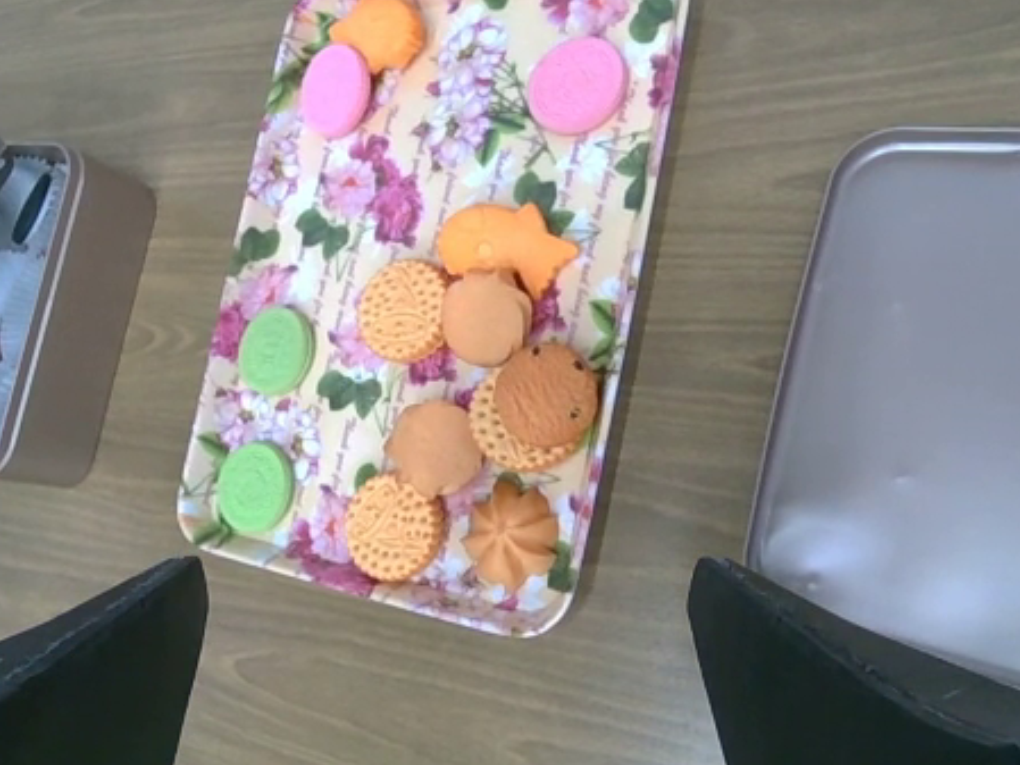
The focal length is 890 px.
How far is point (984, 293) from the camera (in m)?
0.31
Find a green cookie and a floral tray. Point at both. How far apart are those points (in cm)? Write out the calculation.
Green cookie: pixel (273, 355), depth: about 43.9 cm
Floral tray: pixel (450, 139), depth: about 41.6 cm
Offset in the image plane: about 13.2 cm
Depth offset = 43.9 - 41.6 = 2.3 cm
Total distance = sqrt(offset in the image plane^2 + depth offset^2) = sqrt(13.2^2 + 2.3^2) = 13.4 cm
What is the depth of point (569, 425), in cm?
35.0
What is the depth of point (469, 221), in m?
0.39
